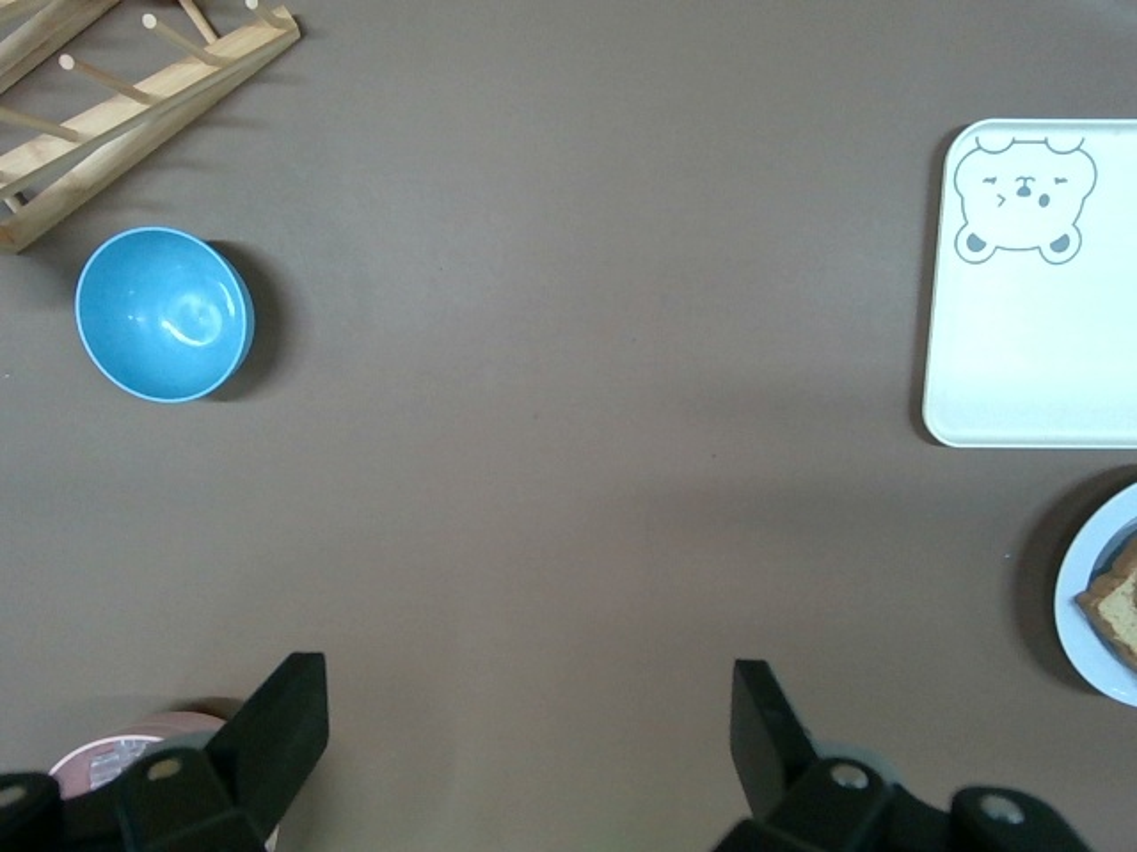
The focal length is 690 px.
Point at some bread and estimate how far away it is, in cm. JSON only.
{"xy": [1107, 602], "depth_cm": 56.9}
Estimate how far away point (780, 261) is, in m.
0.573
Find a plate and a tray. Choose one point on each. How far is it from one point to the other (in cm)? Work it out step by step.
Plate: at (1111, 528), depth: about 58.0 cm
Tray: at (1033, 338), depth: about 58.0 cm
Offset in the image plane: about 17.5 cm
Depth offset = 58.0 - 58.0 = 0.0 cm
Straight-line distance = sqrt(offset in the image plane^2 + depth offset^2) = sqrt(17.5^2 + 0.0^2) = 17.5 cm
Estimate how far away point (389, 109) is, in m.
0.555
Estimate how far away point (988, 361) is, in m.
0.583
